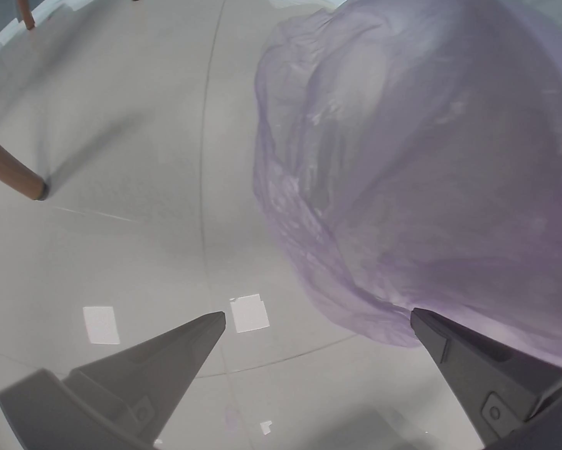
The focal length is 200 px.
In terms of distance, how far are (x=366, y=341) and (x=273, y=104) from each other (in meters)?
0.359

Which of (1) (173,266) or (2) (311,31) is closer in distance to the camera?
(1) (173,266)

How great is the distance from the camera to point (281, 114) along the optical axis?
0.827 feet

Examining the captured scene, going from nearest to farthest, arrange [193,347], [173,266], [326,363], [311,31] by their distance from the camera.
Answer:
[193,347] < [173,266] < [326,363] < [311,31]

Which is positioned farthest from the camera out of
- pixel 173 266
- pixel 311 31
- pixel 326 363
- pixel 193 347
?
pixel 311 31

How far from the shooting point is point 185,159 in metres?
0.212

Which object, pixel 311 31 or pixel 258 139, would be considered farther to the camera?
pixel 311 31

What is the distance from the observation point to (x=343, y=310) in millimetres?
242

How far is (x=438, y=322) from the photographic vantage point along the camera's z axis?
60 mm

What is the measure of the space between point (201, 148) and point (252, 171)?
0.066m

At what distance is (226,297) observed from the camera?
0.681 feet

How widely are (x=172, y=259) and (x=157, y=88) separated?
215 mm

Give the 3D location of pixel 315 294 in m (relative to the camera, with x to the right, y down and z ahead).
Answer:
(0.041, 0.085, 0.236)

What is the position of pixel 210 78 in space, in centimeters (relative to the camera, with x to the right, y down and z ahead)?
(-10.3, -19.6, 23.0)

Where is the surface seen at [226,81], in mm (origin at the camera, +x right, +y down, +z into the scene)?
(-82, -195, 237)

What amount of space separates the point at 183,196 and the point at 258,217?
86mm

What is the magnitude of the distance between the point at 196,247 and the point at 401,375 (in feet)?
1.214

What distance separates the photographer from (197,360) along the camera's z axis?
0.076 metres

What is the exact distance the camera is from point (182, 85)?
218mm

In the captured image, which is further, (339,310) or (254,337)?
(339,310)

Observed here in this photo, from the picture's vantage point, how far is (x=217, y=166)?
22.2 centimetres

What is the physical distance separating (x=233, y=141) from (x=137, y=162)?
0.114 meters

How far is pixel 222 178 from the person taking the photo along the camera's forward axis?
222 millimetres
